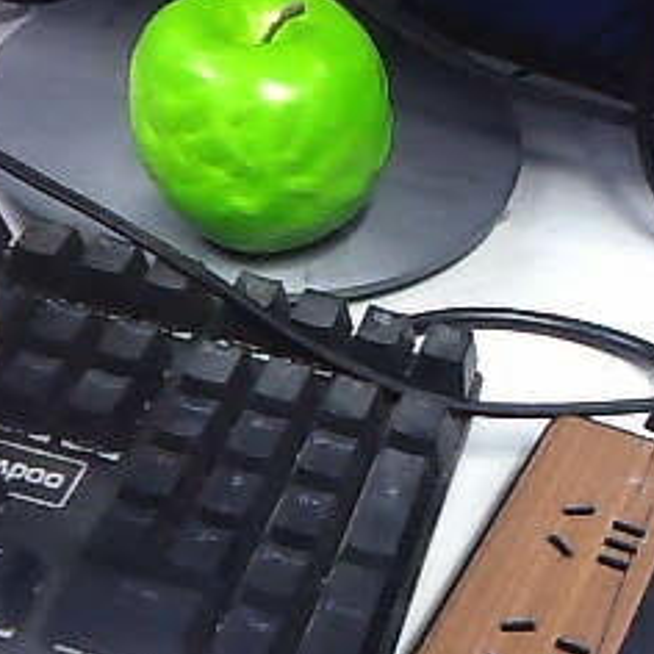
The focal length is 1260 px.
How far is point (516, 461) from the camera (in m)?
0.38
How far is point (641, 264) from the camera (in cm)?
46.5
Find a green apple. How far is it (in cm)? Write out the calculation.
Position in the image: (261, 115)
Edge pixels: (136, 138), (390, 95)
Size in pixels = √((390 − 136)² + (138 − 95)²) = 258 px
True size ≈ 7.7 cm
Distance from the camera = focal length × true size / size in pixels = 1260 × 7.7 / 258 = 37.6 cm
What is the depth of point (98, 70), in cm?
47.4
